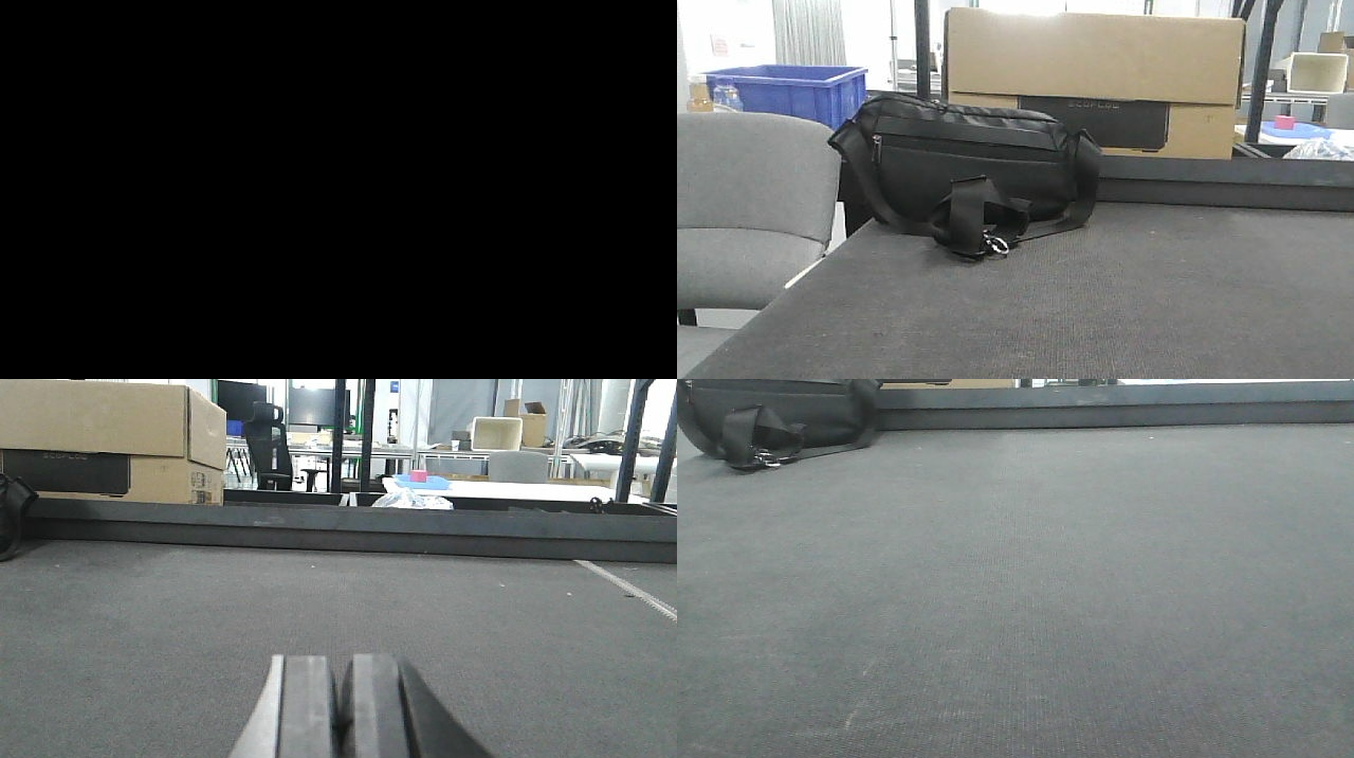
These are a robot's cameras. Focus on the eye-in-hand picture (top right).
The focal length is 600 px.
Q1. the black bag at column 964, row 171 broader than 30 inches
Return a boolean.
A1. False

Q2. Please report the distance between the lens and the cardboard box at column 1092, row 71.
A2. Roughly 36.1 inches.

